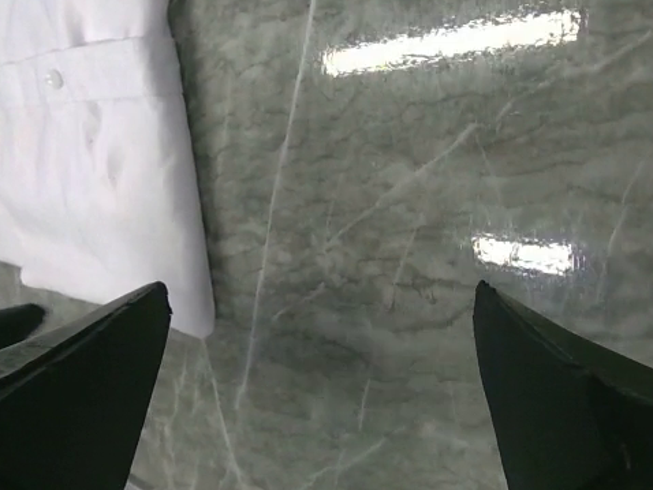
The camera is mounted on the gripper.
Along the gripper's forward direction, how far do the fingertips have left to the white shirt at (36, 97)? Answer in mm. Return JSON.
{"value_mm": 192}
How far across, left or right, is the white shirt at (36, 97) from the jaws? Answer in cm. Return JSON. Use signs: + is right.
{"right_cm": -18.3}
